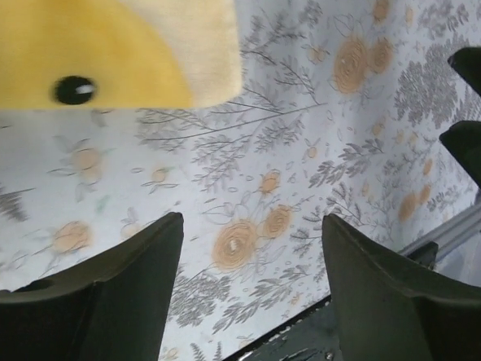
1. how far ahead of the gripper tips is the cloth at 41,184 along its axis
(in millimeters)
24 millimeters.
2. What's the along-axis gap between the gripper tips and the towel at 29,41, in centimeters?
4.5 centimeters.
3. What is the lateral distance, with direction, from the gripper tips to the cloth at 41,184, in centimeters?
Left 10.2 centimeters.
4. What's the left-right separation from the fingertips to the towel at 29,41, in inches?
Left 3.4 inches.
